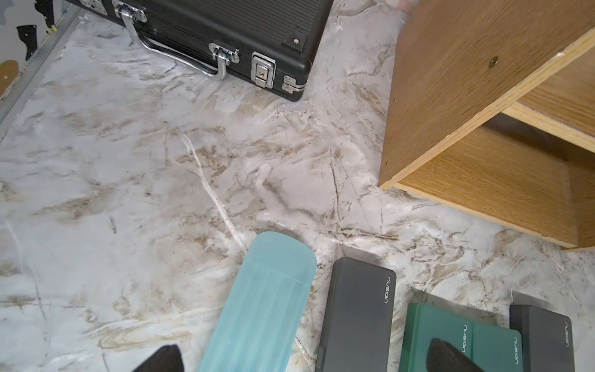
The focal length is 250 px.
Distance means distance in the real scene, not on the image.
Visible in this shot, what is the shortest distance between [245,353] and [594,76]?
37.2cm

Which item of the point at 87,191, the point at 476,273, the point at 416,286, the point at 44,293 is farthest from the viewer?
the point at 476,273

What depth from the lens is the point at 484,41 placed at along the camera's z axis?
0.707 ft

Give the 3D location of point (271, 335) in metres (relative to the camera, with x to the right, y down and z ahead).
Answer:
(-0.025, 0.137, 0.238)

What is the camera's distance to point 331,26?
410 millimetres

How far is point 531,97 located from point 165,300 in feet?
1.132

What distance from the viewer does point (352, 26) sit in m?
0.420

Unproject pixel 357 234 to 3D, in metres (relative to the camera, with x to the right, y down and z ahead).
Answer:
(0.073, 0.057, 0.308)

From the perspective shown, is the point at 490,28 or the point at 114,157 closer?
the point at 490,28

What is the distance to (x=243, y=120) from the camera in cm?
32.6

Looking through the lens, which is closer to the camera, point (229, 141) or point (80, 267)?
point (80, 267)

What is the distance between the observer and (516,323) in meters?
0.299

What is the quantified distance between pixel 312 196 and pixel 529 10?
229mm

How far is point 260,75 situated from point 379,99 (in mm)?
178

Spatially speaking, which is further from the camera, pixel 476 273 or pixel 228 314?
pixel 476 273

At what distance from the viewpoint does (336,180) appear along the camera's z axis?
0.326 metres

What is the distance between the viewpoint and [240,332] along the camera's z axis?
23.3cm

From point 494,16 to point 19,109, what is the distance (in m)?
0.449

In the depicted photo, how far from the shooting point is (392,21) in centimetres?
44.3

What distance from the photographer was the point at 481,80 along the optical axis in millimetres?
204

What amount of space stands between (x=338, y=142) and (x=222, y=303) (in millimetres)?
231

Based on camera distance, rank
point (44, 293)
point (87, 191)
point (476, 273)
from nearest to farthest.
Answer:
point (44, 293), point (87, 191), point (476, 273)

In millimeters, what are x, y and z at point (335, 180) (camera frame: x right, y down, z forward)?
(48, -5, 325)
